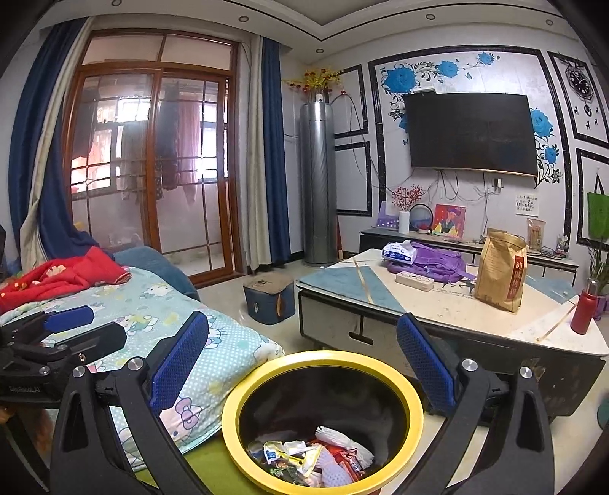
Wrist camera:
[request] Looking at this photo, would you say the Hello Kitty cover at column 160, row 304 is nearer to the camera than the coffee table at column 437, row 308?
[reply] Yes
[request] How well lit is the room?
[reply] Fairly bright, with daylight through the glass doors
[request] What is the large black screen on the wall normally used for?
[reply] Watching television
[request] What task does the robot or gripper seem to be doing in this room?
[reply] Tidying up or handling trash
[request] The surface at column 380, row 138 is how far from the camera? I need it in feet. Tell me briefly.
[reply] Around 7.0 feet.
[request] What is the distance between the surface at column 404, row 166 and the coffee table at column 437, row 308, measured point to point? I need it in feet. Answer in a sentence.
[reply] It comes to 5.9 feet.
